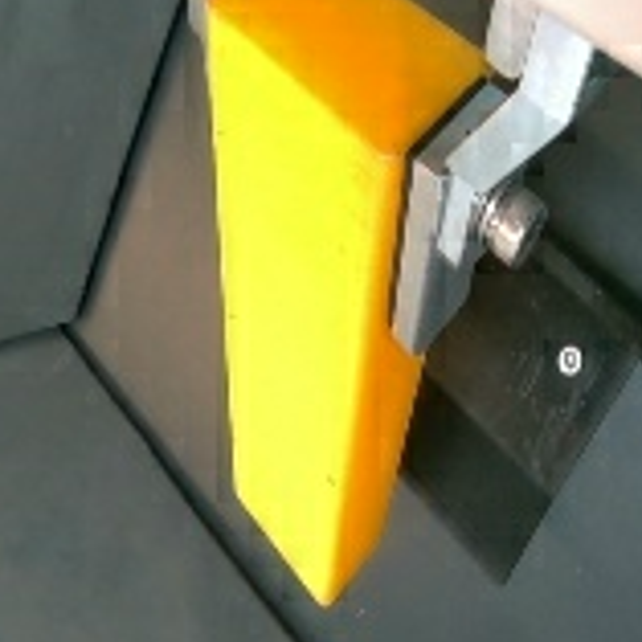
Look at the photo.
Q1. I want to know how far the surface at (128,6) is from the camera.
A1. Roughly 37.3 centimetres from the viewpoint.

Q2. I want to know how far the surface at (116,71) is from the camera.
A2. Roughly 38.5 centimetres from the viewpoint.

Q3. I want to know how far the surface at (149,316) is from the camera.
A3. Roughly 41.6 centimetres from the viewpoint.

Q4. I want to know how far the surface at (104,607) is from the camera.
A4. Roughly 37.6 centimetres from the viewpoint.

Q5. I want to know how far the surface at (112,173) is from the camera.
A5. Roughly 40.7 centimetres from the viewpoint.

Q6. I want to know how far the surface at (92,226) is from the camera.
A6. Roughly 41.9 centimetres from the viewpoint.

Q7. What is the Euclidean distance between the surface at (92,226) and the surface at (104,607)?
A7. Around 18.2 centimetres.

